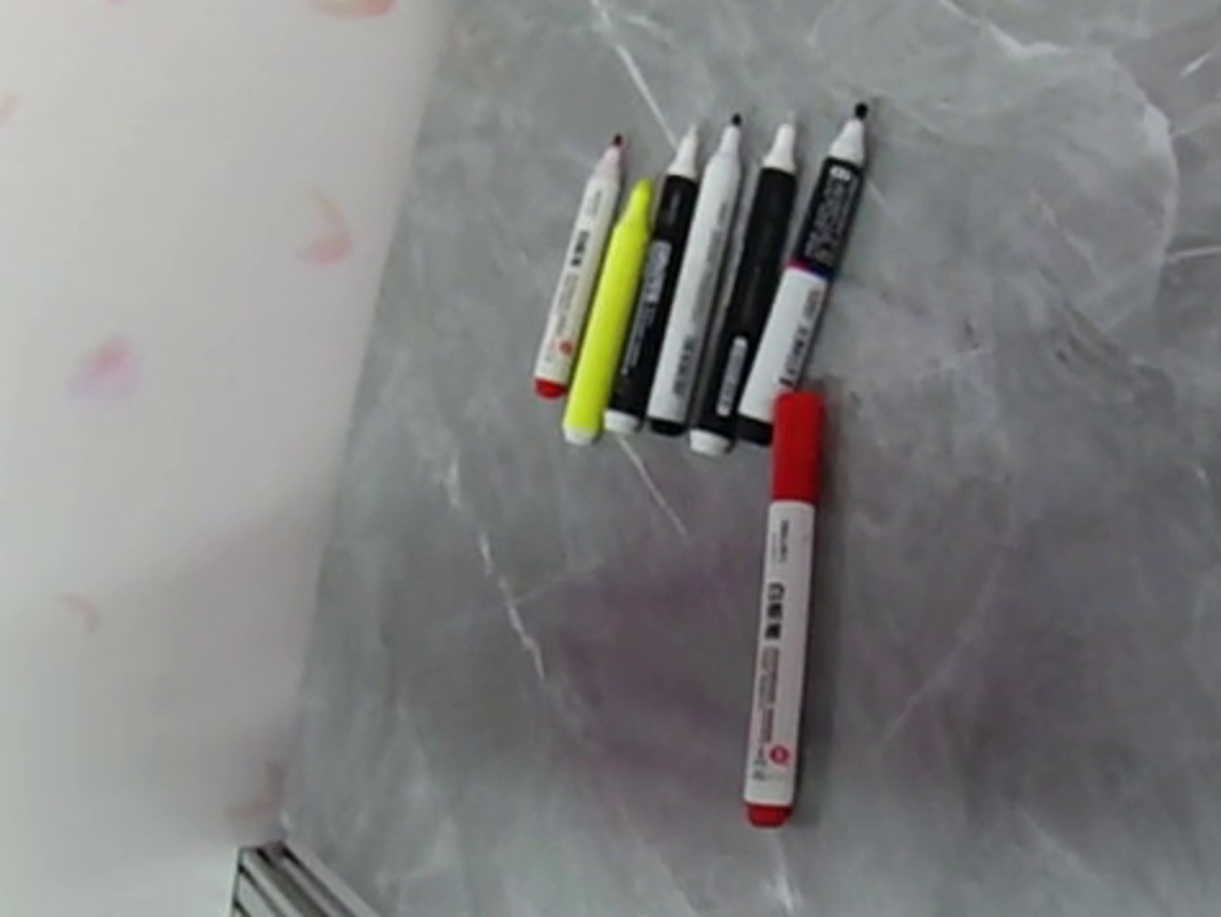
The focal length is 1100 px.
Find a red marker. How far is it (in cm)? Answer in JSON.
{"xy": [799, 418], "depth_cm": 36.2}
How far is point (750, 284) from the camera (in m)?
0.40
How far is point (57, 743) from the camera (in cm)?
68.3
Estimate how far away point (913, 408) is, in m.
0.34
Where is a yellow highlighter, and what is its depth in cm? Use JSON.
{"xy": [614, 310], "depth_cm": 46.5}
